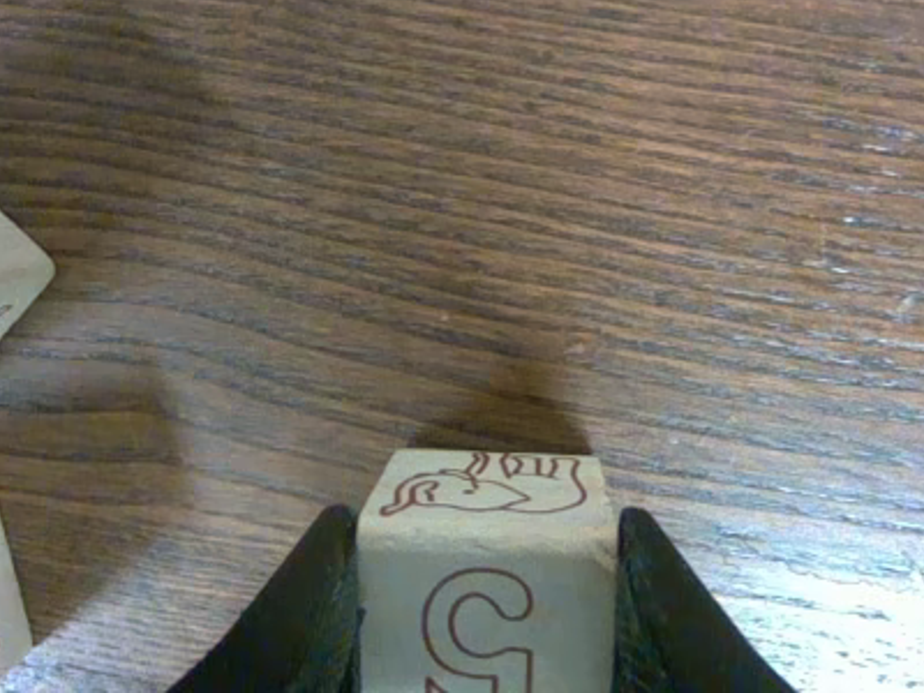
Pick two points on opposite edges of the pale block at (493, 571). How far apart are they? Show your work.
True size ≈ 2.8 cm
Opposite edges: (361, 571), (613, 571)
Size in the image = 613 − 361 = 252 px
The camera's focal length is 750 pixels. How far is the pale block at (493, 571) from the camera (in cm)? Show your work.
Distance = focal length × true size ÷ size in the image = 750 × 2.8 ÷ 252 = 8.3 cm
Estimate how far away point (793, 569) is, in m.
0.12
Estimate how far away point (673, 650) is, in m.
0.06
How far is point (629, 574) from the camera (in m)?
0.08
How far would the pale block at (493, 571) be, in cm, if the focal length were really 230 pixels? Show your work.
Distance = focal length × true size ÷ size in the image = 230 × 2.8 ÷ 252 = 2.6 cm
